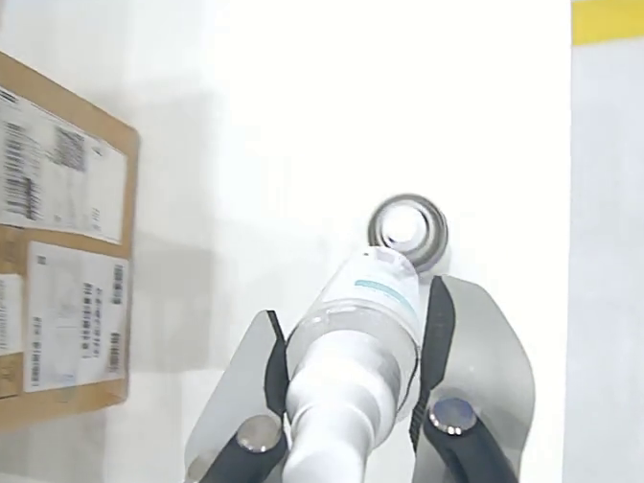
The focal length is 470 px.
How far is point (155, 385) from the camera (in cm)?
38.6
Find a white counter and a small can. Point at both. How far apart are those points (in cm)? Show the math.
White counter: at (365, 74), depth ≈ 34.7 cm
Small can: at (405, 231), depth ≈ 23.8 cm
Offset in the image plane ≈ 13.6 cm
Depth offset = 34.7 - 23.8 = 10.9 cm
Total distance = √(offset in the image plane² + depth offset²) = √(13.6² + 10.9²) = 17.4 cm
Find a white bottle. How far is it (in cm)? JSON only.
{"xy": [345, 382], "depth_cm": 9.3}
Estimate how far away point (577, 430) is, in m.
0.823
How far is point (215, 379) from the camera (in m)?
0.374
